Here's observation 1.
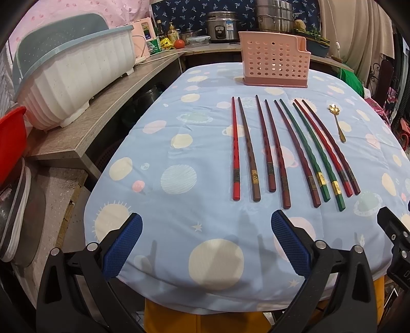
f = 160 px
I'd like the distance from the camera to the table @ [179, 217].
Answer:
Maybe 0.165 metres.
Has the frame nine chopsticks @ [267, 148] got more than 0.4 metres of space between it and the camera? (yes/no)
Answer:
no
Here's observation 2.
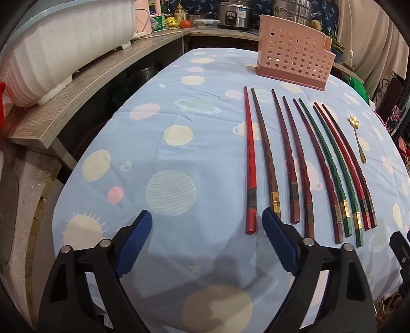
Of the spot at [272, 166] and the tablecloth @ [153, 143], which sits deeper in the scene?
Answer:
It would be the tablecloth @ [153, 143].
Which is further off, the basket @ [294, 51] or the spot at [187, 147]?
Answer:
The basket @ [294, 51], it's more distant.
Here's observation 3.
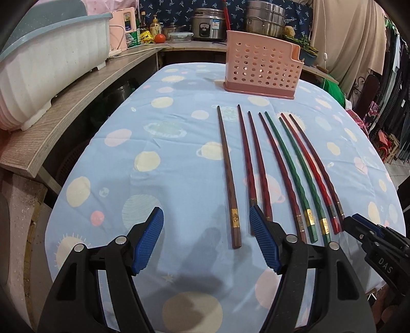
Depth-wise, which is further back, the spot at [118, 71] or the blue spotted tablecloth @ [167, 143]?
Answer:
The spot at [118, 71] is the farther one.
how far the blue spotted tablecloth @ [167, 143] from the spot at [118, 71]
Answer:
Approximately 0.251 metres.
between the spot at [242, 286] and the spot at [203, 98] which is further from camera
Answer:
It would be the spot at [203, 98].
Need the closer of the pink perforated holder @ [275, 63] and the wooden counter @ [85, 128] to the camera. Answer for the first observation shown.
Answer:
That's the wooden counter.
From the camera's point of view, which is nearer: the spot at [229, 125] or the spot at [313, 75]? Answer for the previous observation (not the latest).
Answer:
Pretty sure it's the spot at [229, 125].
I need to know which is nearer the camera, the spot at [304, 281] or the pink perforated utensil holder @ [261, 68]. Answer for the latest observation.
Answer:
Closer: the spot at [304, 281]
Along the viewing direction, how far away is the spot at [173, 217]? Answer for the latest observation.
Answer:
Around 0.150 metres.
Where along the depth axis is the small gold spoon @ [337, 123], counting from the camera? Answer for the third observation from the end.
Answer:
About 0.225 metres from the camera.
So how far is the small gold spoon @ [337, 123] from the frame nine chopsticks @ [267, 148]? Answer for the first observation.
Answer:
I'd say 0.191 metres.
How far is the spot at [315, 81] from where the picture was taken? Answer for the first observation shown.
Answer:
0.362 metres or so.
